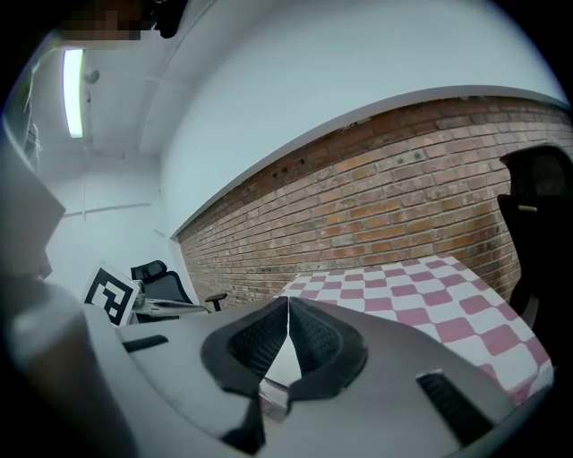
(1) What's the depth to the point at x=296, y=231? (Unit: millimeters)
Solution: Depth: 776 mm.
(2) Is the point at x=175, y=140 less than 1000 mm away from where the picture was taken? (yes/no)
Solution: no
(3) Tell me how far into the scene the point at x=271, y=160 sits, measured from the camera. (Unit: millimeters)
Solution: I'd say 691 mm.
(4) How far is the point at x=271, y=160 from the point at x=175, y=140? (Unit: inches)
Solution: I get 68.0 in.
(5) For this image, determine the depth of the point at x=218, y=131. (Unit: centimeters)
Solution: Approximately 80.9 cm.
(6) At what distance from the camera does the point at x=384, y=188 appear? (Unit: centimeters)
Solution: Depth: 51.2 cm.
